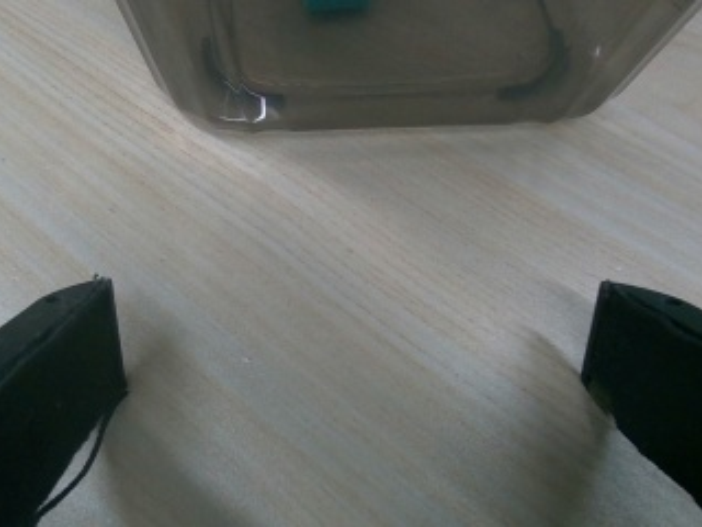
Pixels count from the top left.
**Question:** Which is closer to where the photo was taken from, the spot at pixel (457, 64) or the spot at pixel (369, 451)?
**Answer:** The spot at pixel (369, 451) is nearer.

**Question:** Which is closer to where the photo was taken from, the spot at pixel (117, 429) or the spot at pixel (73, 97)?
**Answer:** The spot at pixel (117, 429) is nearer.

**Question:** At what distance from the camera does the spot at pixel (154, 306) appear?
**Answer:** Roughly 0.102 metres.

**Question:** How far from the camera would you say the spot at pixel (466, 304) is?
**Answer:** That's 0.108 metres.

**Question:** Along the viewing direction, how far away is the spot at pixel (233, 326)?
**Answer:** It's roughly 0.102 metres from the lens.

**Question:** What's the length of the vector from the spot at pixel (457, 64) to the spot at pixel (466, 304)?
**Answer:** About 0.073 metres, straight-line.

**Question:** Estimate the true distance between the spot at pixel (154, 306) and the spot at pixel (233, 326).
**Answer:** Estimated: 0.018 metres.

